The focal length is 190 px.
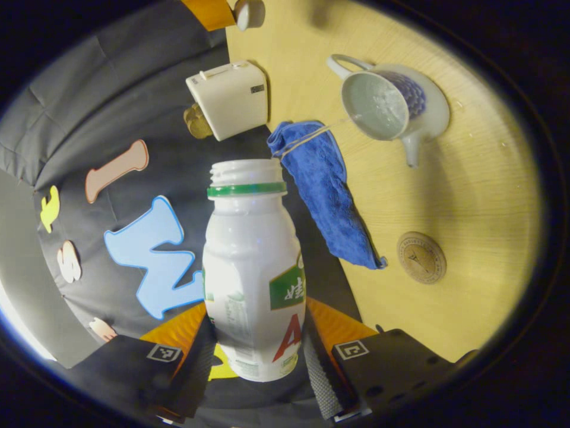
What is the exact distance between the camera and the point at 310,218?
1.638 feet

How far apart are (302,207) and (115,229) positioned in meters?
0.577

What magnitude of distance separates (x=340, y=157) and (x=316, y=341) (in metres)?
0.318

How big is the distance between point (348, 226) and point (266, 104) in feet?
1.172

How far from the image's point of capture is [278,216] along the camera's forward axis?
9.1cm

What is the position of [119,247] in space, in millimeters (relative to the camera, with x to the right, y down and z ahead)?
(-492, 117, 395)

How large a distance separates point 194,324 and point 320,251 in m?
0.454

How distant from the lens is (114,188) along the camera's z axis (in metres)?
0.409

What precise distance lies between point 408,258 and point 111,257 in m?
0.777

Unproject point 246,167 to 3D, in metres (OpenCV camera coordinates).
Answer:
(-0.017, -0.024, 0.081)

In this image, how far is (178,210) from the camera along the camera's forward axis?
0.448 meters

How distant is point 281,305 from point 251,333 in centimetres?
2.7

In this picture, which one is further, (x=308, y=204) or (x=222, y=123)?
(x=308, y=204)

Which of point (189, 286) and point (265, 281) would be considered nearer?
point (265, 281)

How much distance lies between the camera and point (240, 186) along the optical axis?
8.0 cm

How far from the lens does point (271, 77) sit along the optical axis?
0.324 meters

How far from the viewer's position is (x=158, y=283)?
0.408 meters

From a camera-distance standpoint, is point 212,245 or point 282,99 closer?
point 212,245

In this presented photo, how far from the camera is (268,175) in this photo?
0.085 meters

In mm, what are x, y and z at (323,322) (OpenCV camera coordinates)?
(26, 72, 92)

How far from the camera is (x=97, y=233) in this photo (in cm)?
38.8

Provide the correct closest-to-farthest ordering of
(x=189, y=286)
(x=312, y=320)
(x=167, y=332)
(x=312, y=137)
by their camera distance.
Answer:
1. (x=167, y=332)
2. (x=312, y=320)
3. (x=312, y=137)
4. (x=189, y=286)

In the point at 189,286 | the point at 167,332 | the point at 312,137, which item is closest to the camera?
the point at 167,332
